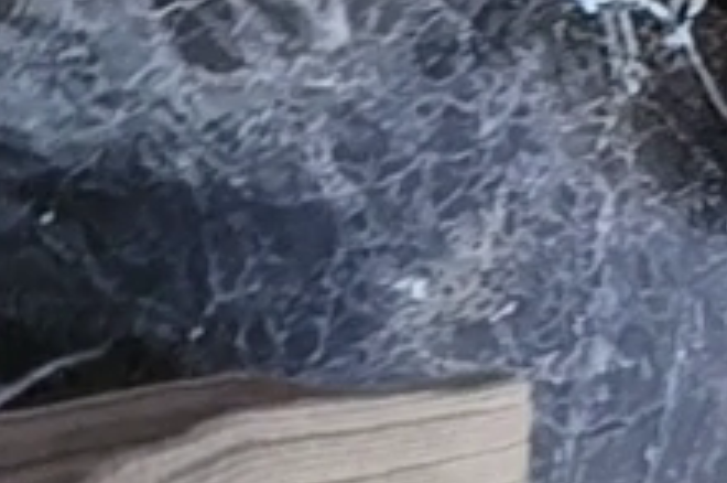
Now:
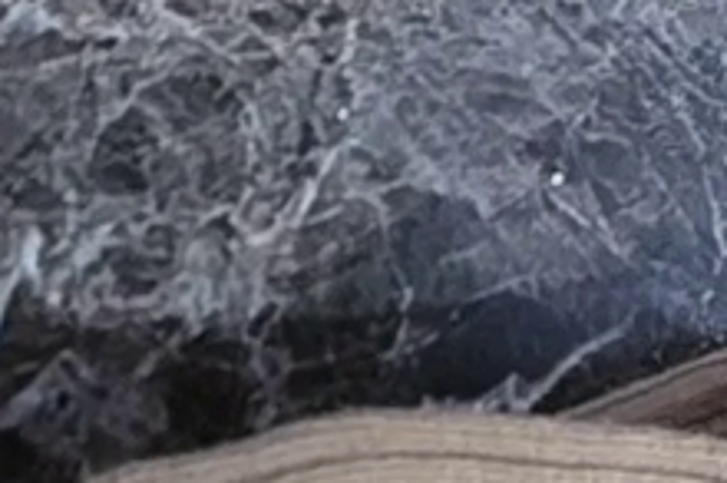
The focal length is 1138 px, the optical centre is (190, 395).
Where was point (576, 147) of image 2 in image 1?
[70, 193]
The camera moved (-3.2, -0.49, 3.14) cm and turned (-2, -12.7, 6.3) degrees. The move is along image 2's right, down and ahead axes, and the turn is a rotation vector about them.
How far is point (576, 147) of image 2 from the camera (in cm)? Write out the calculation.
Match in image 1: (70, 193)
Lens distortion: too large to triangulate
Depth by eye ≈ 13.2 cm
